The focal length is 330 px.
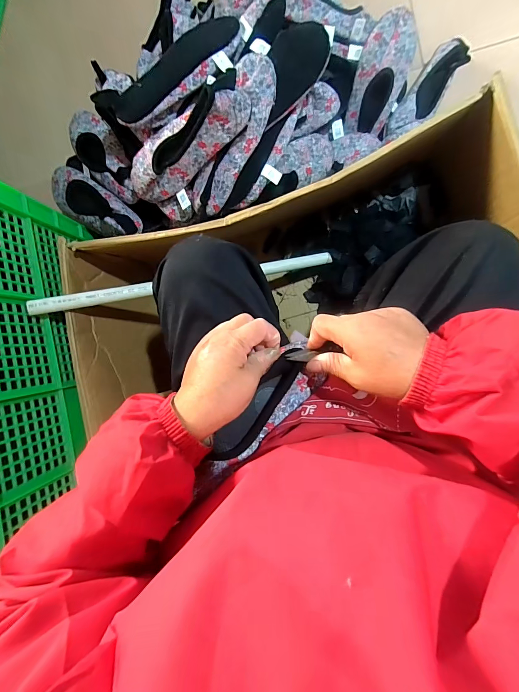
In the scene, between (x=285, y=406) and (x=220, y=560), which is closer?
(x=220, y=560)

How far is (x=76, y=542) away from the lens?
0.897ft

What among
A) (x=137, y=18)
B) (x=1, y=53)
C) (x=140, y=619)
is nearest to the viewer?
(x=140, y=619)

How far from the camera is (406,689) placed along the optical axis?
0.448ft

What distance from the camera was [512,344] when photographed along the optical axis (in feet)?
0.781

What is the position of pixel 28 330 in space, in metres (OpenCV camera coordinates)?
(-0.385, -0.026, 0.544)

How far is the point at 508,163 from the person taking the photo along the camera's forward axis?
472 mm

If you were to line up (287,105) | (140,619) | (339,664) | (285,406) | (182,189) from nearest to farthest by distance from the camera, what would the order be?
(339,664), (140,619), (285,406), (287,105), (182,189)

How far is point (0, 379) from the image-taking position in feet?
1.574

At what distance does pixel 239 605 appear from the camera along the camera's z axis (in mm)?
175

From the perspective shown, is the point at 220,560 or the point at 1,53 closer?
the point at 220,560

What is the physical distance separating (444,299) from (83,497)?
451 millimetres

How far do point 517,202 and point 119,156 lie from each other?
726 millimetres

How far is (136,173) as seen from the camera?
23.56 inches

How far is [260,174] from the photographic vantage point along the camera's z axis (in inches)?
23.37

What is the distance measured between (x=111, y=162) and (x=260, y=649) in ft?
2.631

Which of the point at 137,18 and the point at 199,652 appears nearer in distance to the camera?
the point at 199,652

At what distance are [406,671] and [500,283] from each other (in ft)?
1.381

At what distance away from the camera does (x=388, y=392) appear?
278 millimetres

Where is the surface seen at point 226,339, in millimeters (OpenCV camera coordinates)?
(-31, -6, 309)

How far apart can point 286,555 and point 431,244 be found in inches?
16.97

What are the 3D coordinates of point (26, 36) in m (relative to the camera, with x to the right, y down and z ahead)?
(-0.766, -1.017, 1.074)

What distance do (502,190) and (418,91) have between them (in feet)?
1.167
